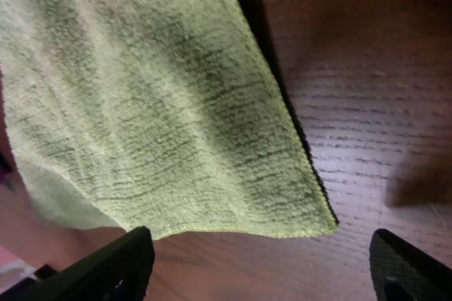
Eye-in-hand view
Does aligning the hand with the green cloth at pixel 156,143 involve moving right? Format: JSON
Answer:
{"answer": false}
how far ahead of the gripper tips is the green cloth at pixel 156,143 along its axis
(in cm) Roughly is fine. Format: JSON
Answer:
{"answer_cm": 5}
